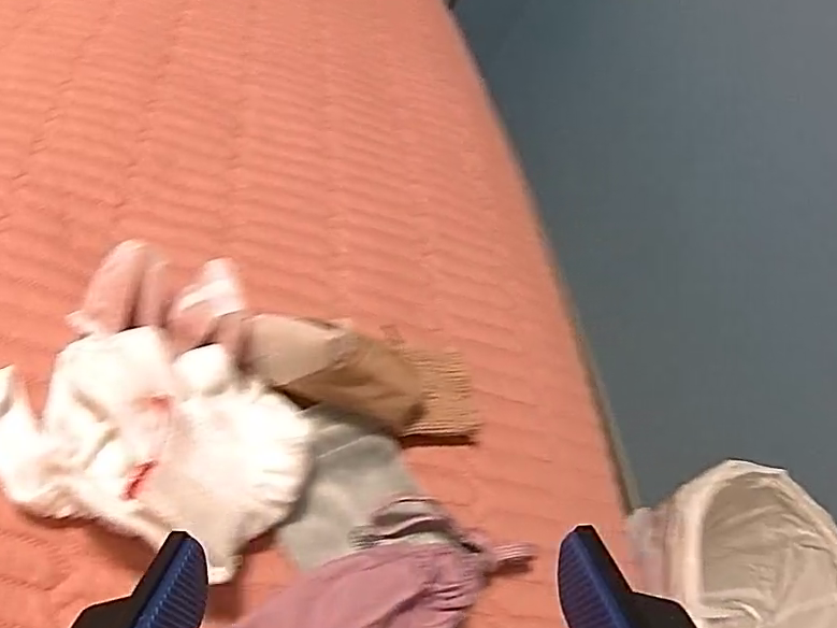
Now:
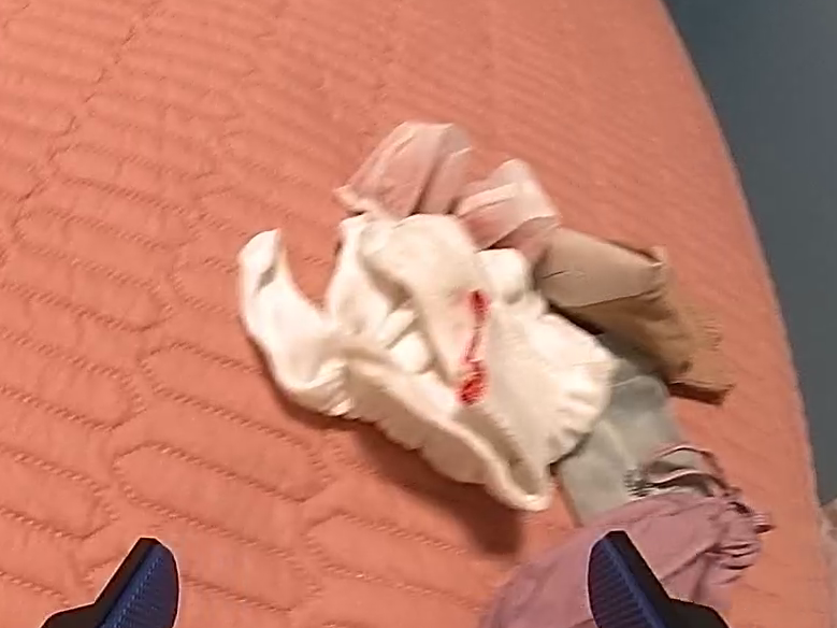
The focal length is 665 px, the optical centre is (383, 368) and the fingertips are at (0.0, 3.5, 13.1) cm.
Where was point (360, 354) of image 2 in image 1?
[59, 469]
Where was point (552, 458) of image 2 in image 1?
[257, 530]
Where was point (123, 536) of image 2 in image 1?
out of view
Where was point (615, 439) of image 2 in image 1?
[340, 499]
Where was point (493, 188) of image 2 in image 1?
[195, 291]
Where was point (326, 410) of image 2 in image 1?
[52, 514]
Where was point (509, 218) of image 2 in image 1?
[204, 318]
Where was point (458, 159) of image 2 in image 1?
[157, 273]
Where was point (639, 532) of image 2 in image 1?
[338, 590]
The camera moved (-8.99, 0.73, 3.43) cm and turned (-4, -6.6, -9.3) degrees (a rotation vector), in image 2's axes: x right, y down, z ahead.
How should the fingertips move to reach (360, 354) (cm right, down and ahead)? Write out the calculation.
Same point in image 1: (59, 469)
Lens distortion: too large to triangulate
Estimated depth ≈ 20.6 cm
Right of the camera = (x - centre x) × depth / focal length = (360 - 383) × 20.6 / 665 = -0.7 cm
Down from the camera = (y - centre y) × depth / focal length = (354 - 368) × 20.6 / 665 = -0.4 cm
Offset = (right, down, depth) - fingertips = (-0.7, -0.4, 20.6) - (0.0, 3.5, 13.1) = (-0.7, -3.9, 7.5) cm
Is that point where the fingertips would close? no
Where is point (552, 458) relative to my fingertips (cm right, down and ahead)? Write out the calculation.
Same point in image 1: (257, 530)
Lens distortion: small
Corrected for the turn = (257, 530) rotated by (4, 6.6, 9.3) degrees = (316, 464)
Parallax in x = 316 - 552 = -236 px
Pixels from centre = 316 - 383 = -67 px
Depth = (focal length × move right - pixels from centre × move ahead) / parallax = (665 × (-8.99) - (-67) × 3.43) / (-236) = (-5978.35 - (-229.81)) / (-236) = -5748.54 / (-236) = 24.4 cm
Right of the camera ≈ 6.4 cm
Down from the camera ≈ 3.4 cm
Offset = (right, down, depth) - fingertips = (6.4, 3.4, 24.4) - (0.0, 3.5, 13.1) = (6.4, -0.1, 11.3) cm
Is that point where the fingertips would close? no
